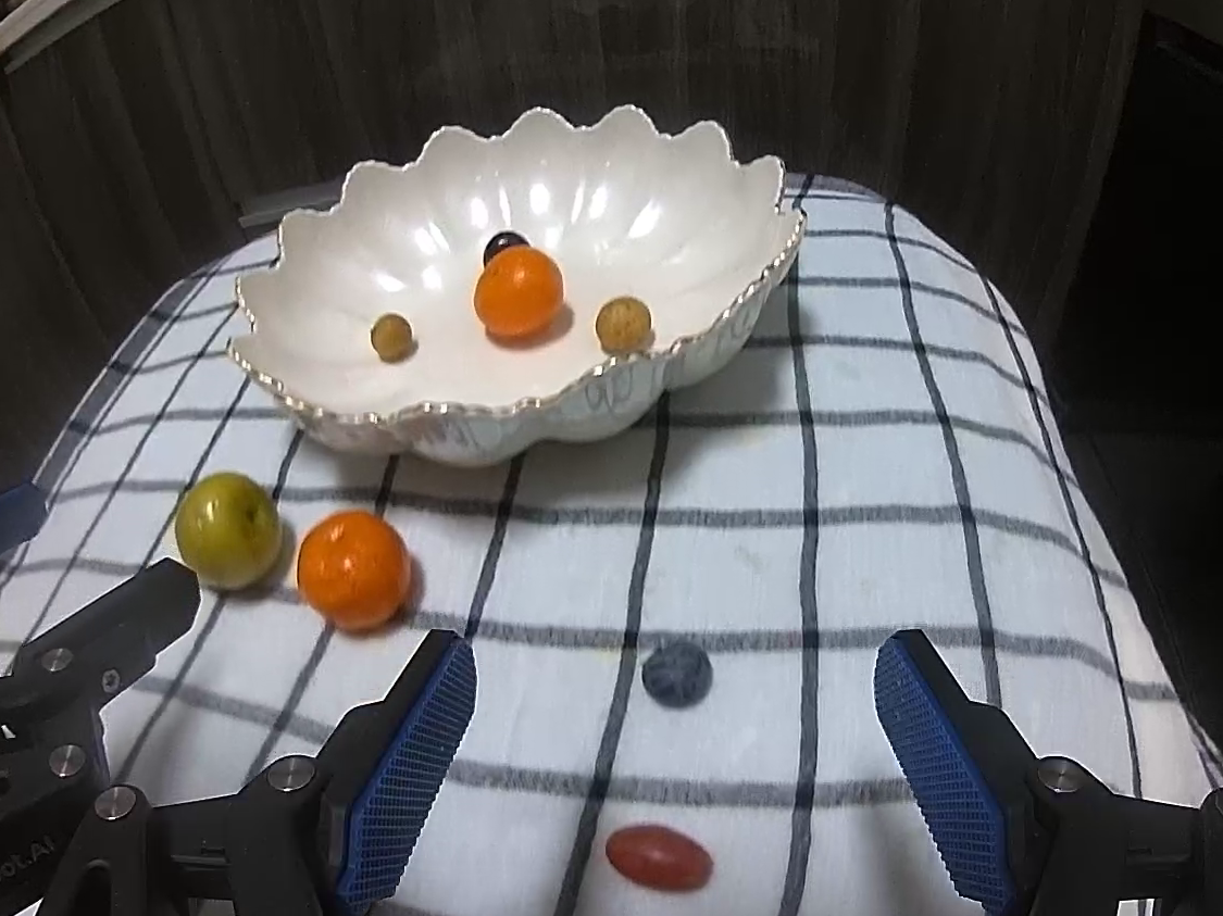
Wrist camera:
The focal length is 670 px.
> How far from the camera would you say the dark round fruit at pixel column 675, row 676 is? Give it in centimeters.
20.2 centimeters, roughly.
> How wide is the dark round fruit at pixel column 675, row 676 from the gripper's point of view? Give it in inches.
I'd put it at 0.9 inches.
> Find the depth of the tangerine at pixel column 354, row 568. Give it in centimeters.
Looks like 21.3 centimeters.
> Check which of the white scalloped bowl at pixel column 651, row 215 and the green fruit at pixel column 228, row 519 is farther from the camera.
The white scalloped bowl, it's more distant.
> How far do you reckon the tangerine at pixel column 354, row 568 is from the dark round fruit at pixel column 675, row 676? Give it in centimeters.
Somewhere around 11.6 centimeters.
